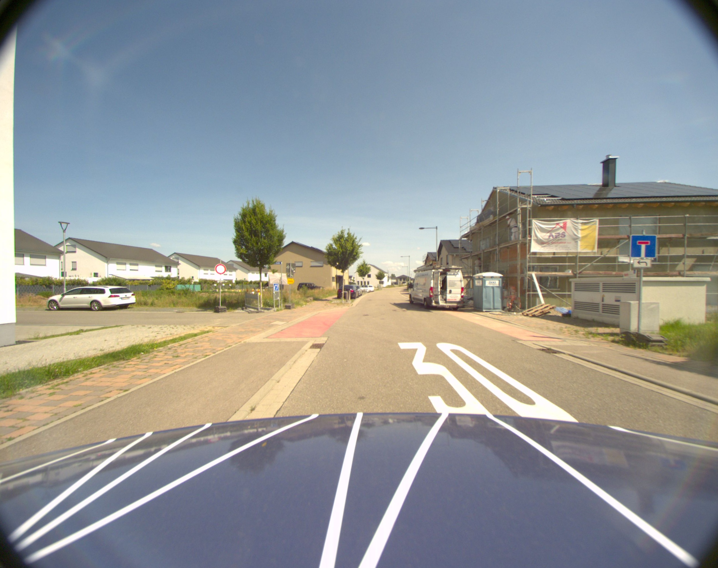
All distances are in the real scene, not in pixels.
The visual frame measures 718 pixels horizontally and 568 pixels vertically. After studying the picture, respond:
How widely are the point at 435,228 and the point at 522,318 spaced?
11712 mm

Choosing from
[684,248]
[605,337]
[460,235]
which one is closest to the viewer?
[605,337]

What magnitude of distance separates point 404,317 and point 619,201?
1400 centimetres

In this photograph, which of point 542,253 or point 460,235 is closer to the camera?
point 542,253

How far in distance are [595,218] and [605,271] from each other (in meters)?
3.03

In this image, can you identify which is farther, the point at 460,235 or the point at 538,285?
the point at 460,235

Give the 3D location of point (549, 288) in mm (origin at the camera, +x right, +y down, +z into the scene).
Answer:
(10910, 86, 14546)

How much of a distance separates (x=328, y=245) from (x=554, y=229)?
15.8 m

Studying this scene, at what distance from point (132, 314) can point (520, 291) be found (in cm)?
2228

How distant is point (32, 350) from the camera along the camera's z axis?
645cm

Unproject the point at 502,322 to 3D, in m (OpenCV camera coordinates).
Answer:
(6.43, 1.60, 11.43)

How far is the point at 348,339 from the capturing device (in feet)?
25.4

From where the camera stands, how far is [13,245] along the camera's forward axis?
255 inches

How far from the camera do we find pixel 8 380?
4331 millimetres

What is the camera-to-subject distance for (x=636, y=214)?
1411 centimetres

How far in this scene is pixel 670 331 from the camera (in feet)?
26.5

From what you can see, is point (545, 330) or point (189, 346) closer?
point (189, 346)

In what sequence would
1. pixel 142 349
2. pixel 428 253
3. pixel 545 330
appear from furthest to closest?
pixel 428 253 → pixel 545 330 → pixel 142 349

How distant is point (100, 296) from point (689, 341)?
2493 cm

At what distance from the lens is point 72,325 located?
33.7 feet

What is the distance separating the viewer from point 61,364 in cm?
527

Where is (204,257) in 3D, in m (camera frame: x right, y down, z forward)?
(-42.76, -8.13, 69.24)

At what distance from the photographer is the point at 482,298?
14.2m
